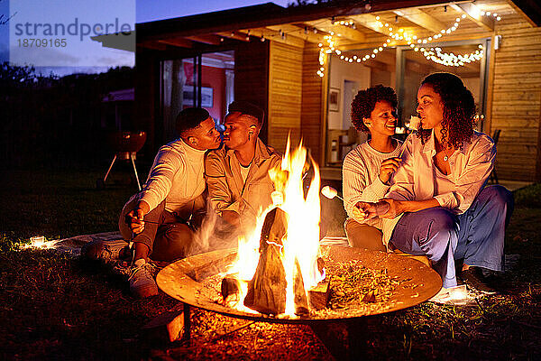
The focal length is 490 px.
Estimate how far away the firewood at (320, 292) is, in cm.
211.9
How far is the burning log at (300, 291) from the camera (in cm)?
207.0
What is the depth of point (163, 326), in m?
2.21
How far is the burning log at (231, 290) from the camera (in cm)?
218.4
